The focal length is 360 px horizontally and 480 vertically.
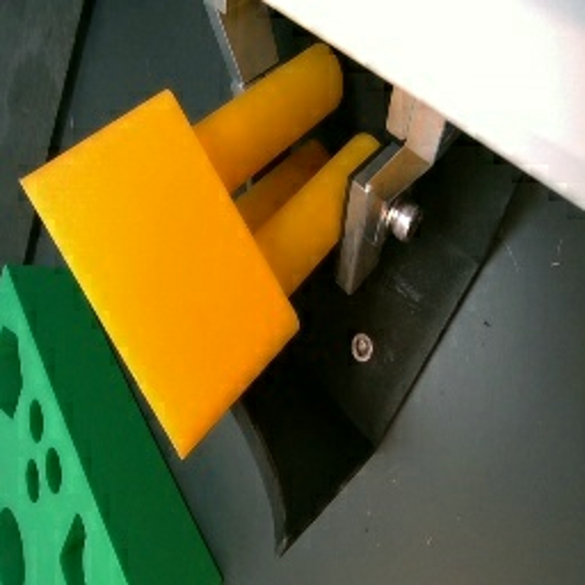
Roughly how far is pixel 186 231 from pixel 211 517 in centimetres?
16.5

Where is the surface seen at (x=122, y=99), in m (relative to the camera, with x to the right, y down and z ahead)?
(-0.123, -0.110, 0.267)

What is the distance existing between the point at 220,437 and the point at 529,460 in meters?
0.153

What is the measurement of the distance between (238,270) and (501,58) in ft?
0.229

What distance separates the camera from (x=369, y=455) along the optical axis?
0.487ft

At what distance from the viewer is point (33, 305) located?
0.255 metres

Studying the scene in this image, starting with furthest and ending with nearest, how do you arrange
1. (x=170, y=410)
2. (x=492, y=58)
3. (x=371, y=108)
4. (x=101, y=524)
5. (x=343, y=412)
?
(x=101, y=524) > (x=343, y=412) > (x=371, y=108) > (x=170, y=410) > (x=492, y=58)

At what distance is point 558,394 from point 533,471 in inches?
0.90

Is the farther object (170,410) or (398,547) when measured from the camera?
(398,547)

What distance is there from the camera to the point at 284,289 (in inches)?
4.56

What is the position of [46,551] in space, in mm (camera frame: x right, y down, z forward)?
(-153, 124, 228)

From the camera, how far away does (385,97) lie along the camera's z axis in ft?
0.442

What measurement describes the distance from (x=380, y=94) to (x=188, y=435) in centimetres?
11.3

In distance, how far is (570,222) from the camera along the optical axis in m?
0.121

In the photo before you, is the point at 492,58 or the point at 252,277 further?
the point at 252,277

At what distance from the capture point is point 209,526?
0.217 meters

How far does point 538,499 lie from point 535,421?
0.82 inches

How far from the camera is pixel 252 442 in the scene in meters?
0.121

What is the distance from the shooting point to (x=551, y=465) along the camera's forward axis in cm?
12.4

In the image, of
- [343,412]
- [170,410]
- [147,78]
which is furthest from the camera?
[147,78]

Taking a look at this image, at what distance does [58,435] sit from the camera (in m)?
0.219

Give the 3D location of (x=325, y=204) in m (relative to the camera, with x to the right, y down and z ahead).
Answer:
(0.014, -0.023, 0.121)
